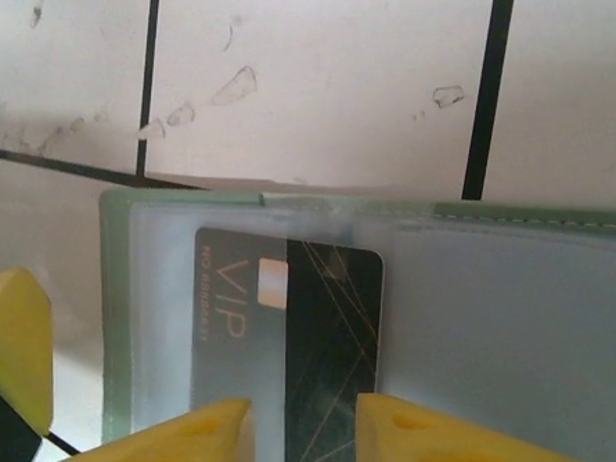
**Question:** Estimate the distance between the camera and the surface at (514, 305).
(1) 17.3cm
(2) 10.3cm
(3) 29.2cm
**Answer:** (2)

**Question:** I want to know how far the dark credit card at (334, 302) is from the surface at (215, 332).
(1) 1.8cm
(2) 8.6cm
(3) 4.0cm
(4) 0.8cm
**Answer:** (3)

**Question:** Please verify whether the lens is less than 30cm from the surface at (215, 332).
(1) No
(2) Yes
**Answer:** (2)

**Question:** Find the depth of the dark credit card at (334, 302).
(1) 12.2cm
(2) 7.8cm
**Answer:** (1)

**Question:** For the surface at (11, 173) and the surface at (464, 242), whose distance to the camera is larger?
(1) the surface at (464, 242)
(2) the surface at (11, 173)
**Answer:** (2)

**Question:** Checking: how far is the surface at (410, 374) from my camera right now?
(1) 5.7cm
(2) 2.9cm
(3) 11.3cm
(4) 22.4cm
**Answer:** (3)

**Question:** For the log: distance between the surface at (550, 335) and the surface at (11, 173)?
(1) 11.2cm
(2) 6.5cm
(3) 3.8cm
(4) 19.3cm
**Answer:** (4)

